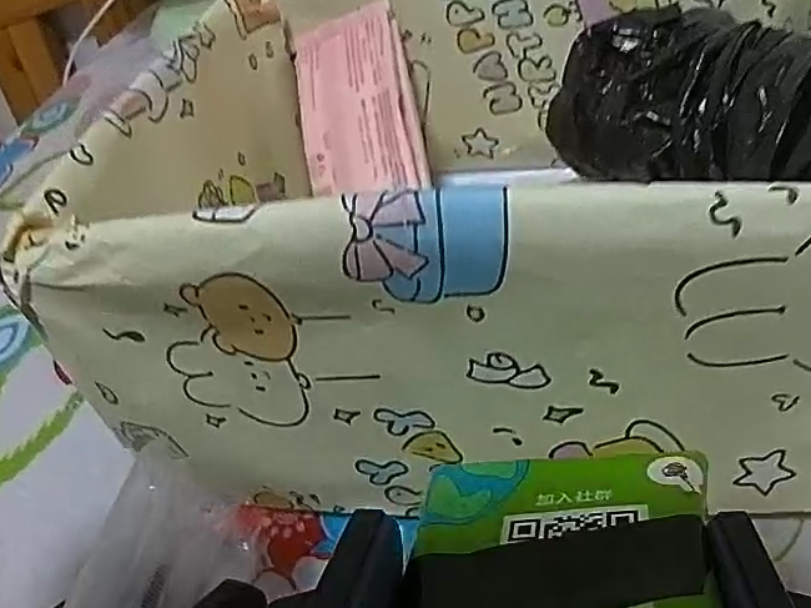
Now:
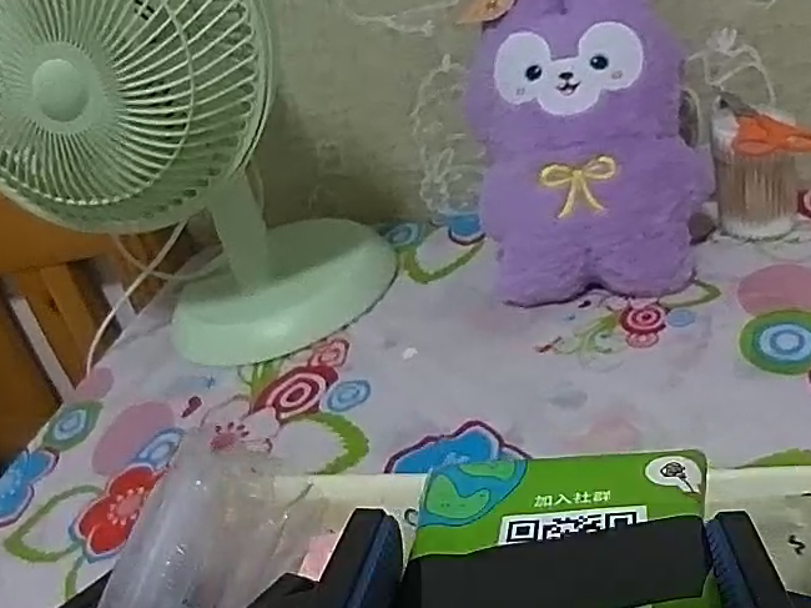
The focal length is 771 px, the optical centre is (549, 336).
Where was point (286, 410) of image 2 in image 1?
hidden
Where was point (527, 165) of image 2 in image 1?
out of view
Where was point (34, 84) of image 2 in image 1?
out of view
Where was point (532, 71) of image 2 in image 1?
out of view
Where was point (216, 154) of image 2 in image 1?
out of view
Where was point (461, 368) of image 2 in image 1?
hidden
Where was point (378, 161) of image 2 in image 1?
out of view
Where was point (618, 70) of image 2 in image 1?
out of view
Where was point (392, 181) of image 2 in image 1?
out of view
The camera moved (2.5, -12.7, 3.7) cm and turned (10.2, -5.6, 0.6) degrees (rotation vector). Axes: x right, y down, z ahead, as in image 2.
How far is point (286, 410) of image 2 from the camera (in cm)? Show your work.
Same point in image 1: hidden, so can't triangulate
Estimated depth ≈ 42.6 cm
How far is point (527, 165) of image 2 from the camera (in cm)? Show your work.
Same point in image 1: out of view, so can't triangulate
Estimated depth ≈ 44.2 cm
